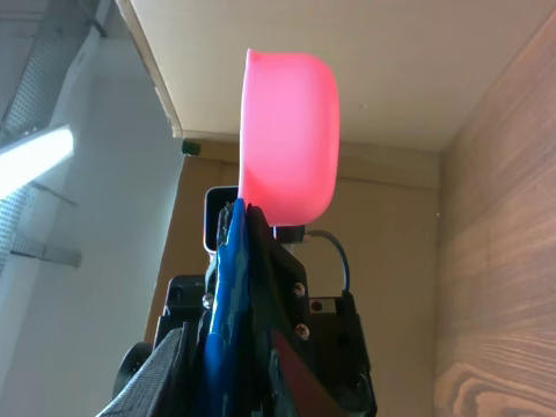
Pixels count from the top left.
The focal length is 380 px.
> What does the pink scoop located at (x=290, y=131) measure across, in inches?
I'd put it at 1.5 in.
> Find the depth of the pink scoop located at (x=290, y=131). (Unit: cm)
It's 13.7 cm away.
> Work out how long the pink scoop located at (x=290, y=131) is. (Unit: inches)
close to 2.7 in
